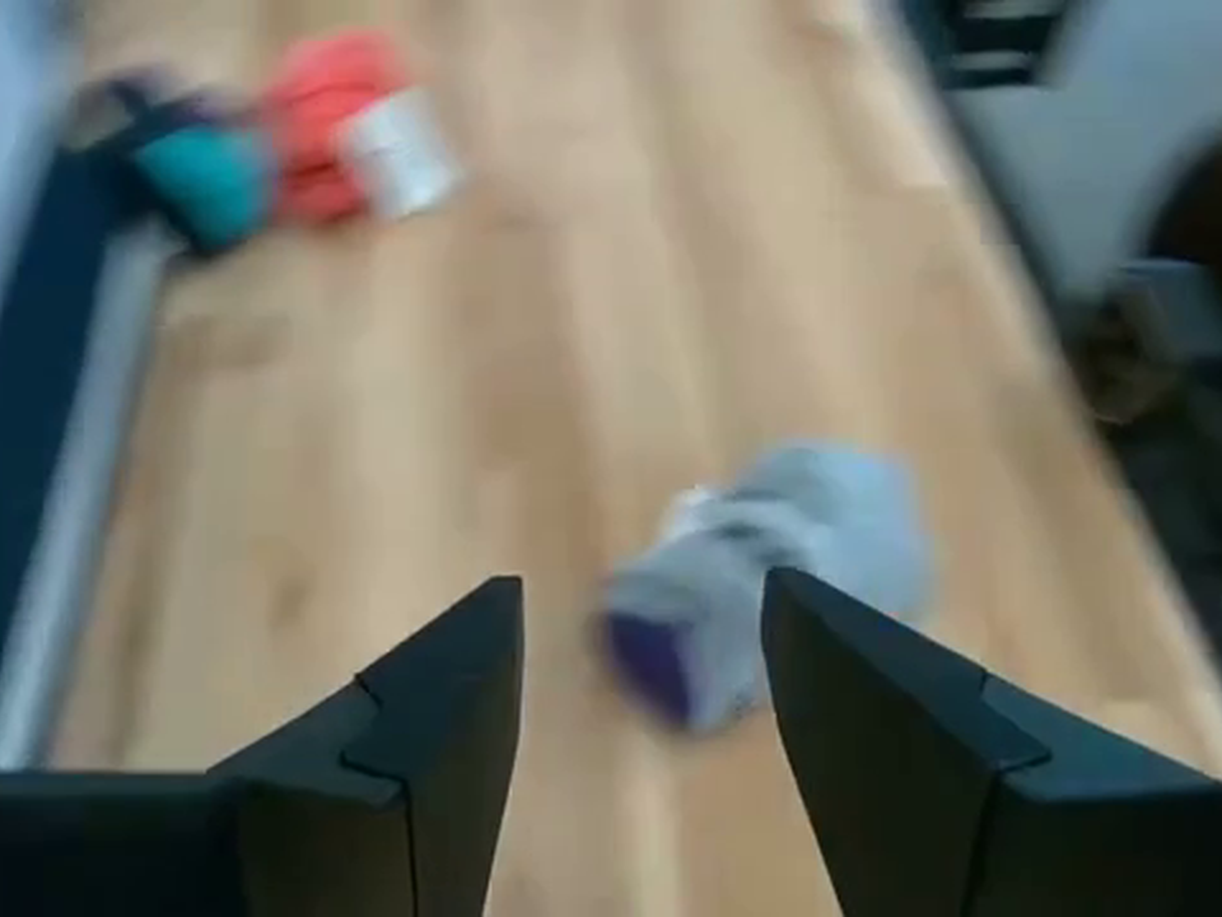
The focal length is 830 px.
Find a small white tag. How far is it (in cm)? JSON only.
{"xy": [400, 164], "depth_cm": 39.6}
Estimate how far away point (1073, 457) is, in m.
0.311
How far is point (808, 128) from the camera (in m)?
0.410
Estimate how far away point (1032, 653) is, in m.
0.277
